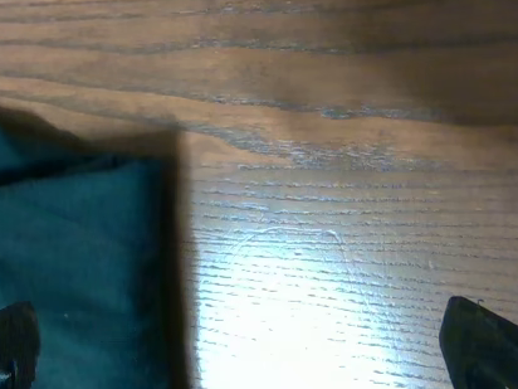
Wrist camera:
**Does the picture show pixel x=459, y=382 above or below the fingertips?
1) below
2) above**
1)

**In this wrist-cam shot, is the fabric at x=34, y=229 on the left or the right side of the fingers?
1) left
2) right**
1)

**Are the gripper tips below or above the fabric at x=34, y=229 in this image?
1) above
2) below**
2)

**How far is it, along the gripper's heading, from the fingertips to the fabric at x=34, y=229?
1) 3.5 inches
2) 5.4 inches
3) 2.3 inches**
1)

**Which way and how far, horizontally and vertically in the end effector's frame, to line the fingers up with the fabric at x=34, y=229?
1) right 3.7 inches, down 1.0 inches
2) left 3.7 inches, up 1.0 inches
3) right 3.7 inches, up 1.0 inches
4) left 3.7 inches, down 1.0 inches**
4)

